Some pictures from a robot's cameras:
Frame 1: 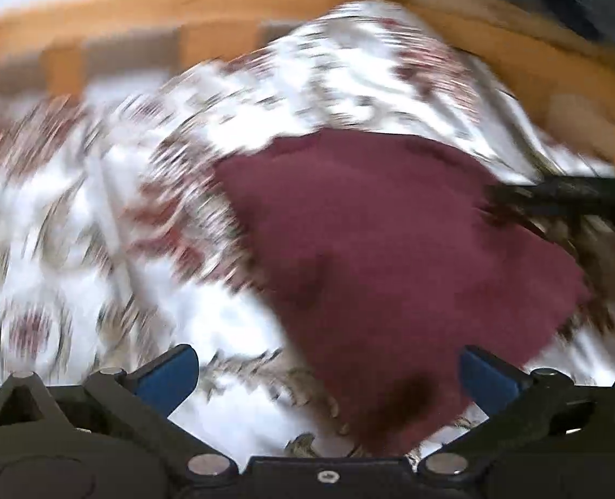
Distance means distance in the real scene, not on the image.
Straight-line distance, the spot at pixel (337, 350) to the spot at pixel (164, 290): 13.2 cm.
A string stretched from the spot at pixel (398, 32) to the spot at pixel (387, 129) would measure 17.3 cm.
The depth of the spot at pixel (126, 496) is 4.9 cm.
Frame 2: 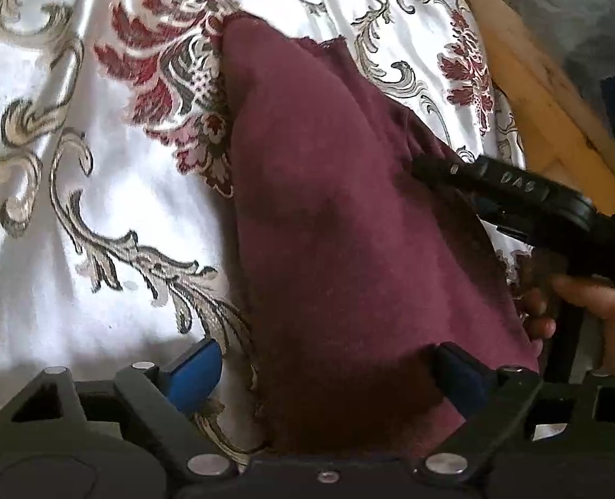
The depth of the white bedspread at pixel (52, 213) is 14.4 cm.
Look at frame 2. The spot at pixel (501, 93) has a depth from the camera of 53.2 cm.
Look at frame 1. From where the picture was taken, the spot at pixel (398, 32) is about 48.2 cm away.
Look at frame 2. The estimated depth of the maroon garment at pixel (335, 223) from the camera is 17.6 cm.
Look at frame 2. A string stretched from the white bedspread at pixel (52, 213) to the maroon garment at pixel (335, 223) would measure 12.2 cm.
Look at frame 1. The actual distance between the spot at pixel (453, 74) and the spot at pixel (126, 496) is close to 57.8 cm.
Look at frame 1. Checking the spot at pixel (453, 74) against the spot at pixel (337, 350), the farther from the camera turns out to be the spot at pixel (453, 74).
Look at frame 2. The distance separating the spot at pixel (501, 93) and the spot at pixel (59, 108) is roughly 58.2 cm.
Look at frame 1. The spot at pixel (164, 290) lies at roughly 28.3 cm from the camera.
